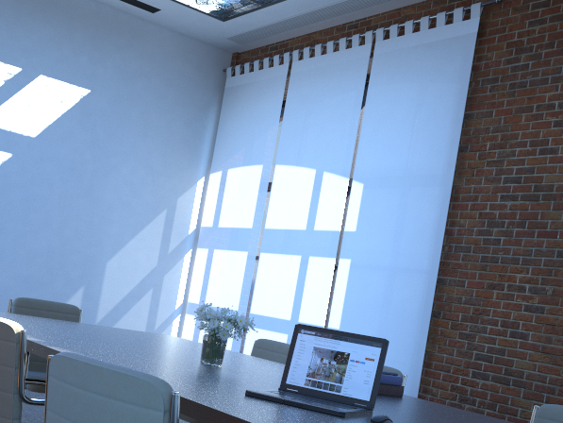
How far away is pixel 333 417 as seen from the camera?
2.70 metres

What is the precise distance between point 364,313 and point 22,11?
457 cm

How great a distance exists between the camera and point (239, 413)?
2414 millimetres

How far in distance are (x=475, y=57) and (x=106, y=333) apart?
144 inches

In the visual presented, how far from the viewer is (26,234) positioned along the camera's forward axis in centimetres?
849

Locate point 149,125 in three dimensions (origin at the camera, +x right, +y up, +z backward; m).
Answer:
(-1.45, 0.94, -9.29)

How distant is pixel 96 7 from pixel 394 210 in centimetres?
406

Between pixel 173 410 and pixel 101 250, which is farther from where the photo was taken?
pixel 101 250

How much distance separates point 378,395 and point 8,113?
5.75m

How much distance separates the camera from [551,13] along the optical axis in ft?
20.4

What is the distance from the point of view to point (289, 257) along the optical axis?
26.4ft

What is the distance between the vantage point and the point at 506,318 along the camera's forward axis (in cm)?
593

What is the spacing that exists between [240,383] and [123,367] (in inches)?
53.8

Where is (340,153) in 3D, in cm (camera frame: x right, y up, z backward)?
(55, 53, -776)

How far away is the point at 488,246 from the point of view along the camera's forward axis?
621 centimetres

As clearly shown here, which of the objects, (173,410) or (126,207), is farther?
(126,207)

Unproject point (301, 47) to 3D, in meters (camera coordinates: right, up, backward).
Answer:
(0.21, 1.69, -8.84)

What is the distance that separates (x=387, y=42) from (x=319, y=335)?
16.0 feet

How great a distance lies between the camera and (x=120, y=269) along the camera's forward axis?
908 centimetres

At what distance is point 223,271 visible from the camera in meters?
8.97

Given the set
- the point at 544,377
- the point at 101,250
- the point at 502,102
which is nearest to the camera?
the point at 544,377

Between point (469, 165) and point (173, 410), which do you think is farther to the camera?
point (469, 165)

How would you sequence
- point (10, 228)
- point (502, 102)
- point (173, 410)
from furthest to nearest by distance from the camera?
point (10, 228) > point (502, 102) > point (173, 410)
